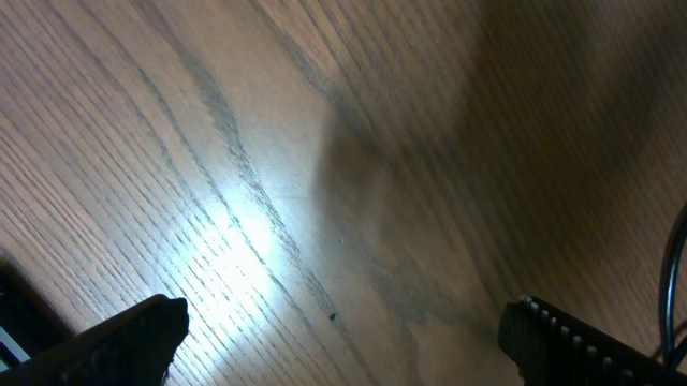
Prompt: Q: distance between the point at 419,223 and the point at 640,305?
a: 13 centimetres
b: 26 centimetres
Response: a

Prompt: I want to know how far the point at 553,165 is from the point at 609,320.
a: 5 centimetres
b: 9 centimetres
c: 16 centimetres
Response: b

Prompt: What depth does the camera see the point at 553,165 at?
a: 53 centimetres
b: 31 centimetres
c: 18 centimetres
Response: c

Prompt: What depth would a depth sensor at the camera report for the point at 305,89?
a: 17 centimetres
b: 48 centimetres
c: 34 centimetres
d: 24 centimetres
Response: a

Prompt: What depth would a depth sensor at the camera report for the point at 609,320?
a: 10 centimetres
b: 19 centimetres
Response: b

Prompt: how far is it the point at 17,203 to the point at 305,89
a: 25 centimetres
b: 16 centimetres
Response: b

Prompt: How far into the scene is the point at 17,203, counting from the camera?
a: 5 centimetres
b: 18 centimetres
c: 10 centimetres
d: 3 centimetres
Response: b

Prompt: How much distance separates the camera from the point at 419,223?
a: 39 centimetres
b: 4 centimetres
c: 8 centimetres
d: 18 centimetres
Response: d

